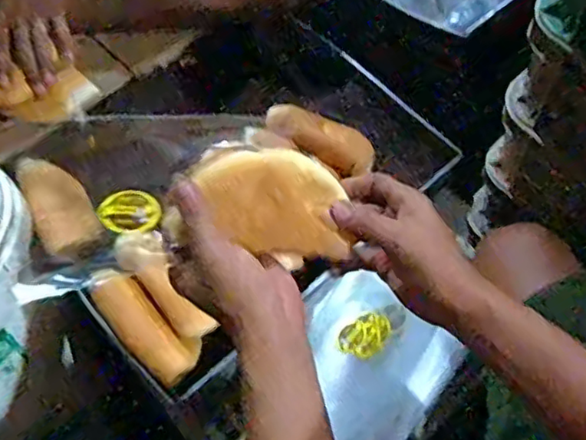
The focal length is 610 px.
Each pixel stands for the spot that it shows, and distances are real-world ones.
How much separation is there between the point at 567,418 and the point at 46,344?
59.9 cm

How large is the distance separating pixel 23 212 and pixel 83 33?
26.7 centimetres

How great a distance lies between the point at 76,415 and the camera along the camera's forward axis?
0.778 metres

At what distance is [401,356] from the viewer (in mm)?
663

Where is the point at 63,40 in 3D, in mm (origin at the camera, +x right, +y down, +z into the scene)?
(-281, -222, 766)

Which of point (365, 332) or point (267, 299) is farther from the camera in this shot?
point (365, 332)

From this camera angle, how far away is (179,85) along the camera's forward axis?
877 millimetres

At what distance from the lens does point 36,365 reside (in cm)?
76.2

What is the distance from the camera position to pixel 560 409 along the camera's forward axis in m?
0.424

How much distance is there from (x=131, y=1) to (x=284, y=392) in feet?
2.053

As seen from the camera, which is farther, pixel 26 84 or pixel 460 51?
pixel 460 51

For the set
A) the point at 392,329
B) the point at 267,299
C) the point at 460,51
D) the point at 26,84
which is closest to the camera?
the point at 267,299

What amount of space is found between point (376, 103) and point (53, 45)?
423 mm

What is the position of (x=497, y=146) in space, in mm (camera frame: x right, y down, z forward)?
(264, -95, 757)

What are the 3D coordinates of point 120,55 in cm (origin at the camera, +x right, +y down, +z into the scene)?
(-23.5, -22.7, 84.8)

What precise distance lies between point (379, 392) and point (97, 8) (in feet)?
2.005

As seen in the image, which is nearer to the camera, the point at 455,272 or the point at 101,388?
the point at 455,272

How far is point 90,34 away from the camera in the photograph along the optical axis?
83.0cm

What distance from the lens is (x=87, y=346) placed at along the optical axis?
0.793 meters

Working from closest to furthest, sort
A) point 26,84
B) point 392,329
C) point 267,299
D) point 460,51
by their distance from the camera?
1. point 267,299
2. point 392,329
3. point 26,84
4. point 460,51

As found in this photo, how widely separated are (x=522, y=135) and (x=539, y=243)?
0.130 meters

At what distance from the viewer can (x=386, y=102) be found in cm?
84.3

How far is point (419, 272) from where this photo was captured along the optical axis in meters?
0.447
